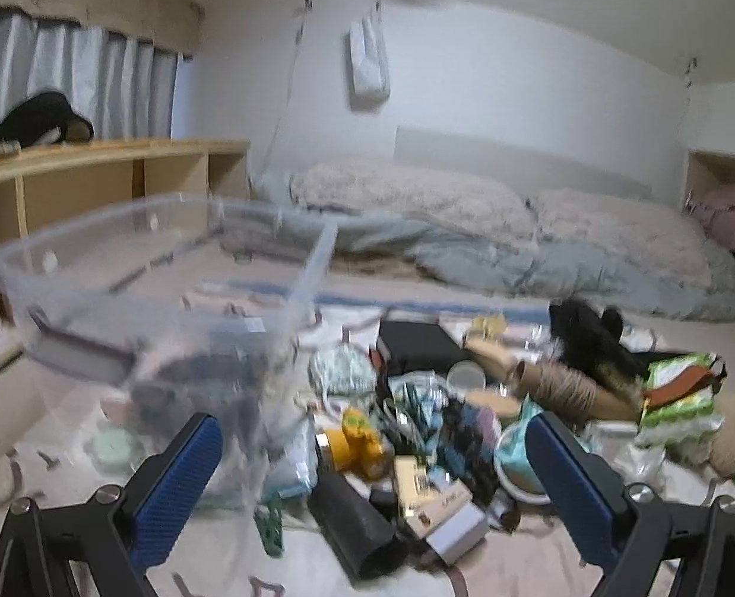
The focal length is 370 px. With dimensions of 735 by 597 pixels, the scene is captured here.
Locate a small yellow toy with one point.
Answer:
(356, 443)

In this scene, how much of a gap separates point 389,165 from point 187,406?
1.001 m

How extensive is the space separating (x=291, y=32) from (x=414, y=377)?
52.75 inches

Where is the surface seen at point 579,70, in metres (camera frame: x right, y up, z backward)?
(0.838, 0.919, -1.064)

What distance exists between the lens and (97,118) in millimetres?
747

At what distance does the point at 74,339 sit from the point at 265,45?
1.391 m

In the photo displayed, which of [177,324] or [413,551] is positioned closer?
[177,324]

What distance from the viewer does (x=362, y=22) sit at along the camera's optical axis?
1.007m

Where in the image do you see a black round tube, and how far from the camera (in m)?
(356,528), 0.225 m

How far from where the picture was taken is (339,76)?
1160 millimetres

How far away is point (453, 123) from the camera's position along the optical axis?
1.203 m

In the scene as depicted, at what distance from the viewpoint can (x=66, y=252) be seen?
0.851 ft

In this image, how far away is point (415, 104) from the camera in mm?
1186

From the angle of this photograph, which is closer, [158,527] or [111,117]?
[158,527]

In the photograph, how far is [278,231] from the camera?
0.510 metres

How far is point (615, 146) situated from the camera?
1160 mm

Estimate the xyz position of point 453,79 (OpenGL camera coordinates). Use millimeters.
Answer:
(313, 804, -1140)

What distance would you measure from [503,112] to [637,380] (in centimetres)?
114.1

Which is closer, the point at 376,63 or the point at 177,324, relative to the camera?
the point at 177,324
